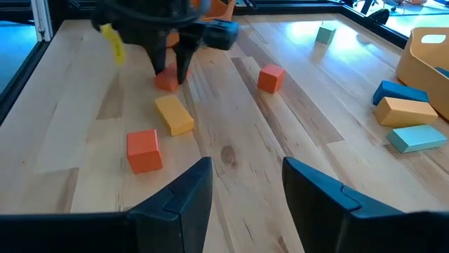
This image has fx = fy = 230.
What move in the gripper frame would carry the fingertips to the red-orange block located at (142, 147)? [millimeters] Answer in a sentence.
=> The TCP reaches the red-orange block located at (142, 147) after a tool-frame translation of 94 millimeters to the left, 40 millimeters down and 103 millimeters forward.
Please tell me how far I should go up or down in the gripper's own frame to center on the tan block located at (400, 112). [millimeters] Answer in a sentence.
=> The TCP, moving up or down in the gripper frame to center on the tan block located at (400, 112), needs to go 32 millimeters down.
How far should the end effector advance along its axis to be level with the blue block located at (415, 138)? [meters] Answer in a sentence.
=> In the pointing direction, the distance still to close between the jaws and the blue block located at (415, 138) is 0.162 meters.
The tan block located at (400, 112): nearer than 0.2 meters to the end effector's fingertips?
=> No
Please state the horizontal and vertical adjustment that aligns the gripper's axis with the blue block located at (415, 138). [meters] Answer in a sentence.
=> Aligning the claw with the blue block located at (415, 138) in gripper coordinates takes 0.221 meters to the right and 0.056 meters down.
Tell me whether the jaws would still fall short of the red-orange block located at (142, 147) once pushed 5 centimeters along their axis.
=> Yes
